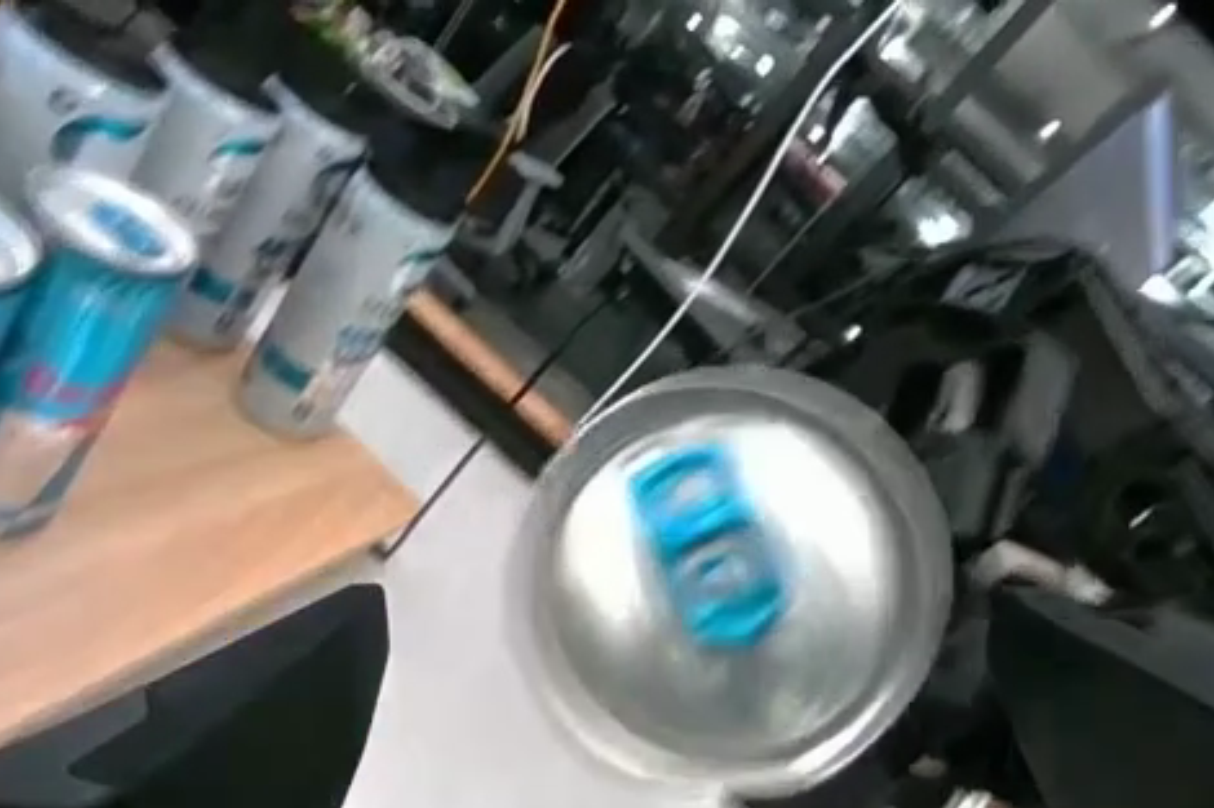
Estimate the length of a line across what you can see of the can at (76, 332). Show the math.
Physical span ≈ 13.8 cm
Edges: (13, 536), (124, 181)
Apparent span = sqrt((124 - 13)^2 + (536 - 181)^2) = 372 px
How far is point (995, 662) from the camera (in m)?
0.106
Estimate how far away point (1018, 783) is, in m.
0.218
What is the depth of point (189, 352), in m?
0.469
